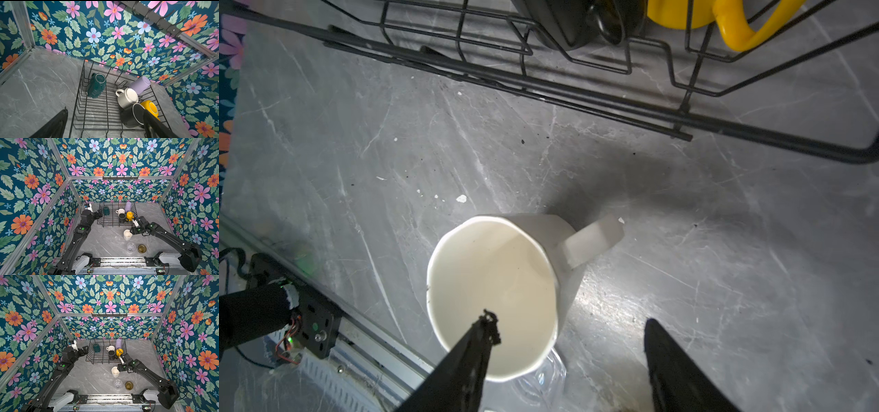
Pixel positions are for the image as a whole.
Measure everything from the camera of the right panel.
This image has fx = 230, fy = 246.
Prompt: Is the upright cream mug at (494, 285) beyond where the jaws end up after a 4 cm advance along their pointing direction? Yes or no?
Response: yes

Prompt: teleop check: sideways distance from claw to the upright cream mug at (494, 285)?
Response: left by 2.1 in

